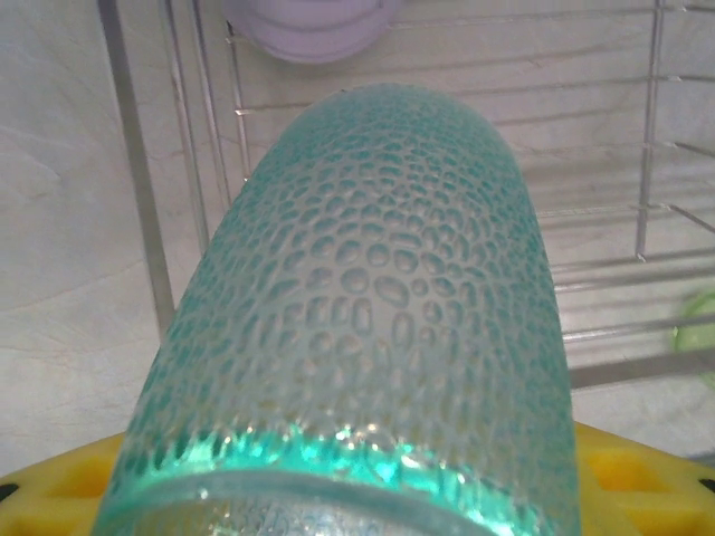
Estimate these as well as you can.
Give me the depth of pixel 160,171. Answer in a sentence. Seen from the camera, pixel 160,171 lies at a depth of 21.9 centimetres.
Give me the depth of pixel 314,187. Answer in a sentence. Seen from the camera, pixel 314,187 lies at a depth of 6.9 centimetres.
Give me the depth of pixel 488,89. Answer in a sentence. Seen from the camera, pixel 488,89 lies at a depth of 22.4 centimetres.
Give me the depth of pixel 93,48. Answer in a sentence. Seen from the camera, pixel 93,48 lies at a depth of 20.3 centimetres.
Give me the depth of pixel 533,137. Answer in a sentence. Seen from the camera, pixel 533,137 lies at a depth of 23.3 centimetres.
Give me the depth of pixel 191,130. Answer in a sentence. Seen from the camera, pixel 191,130 lies at a depth of 21.6 centimetres.
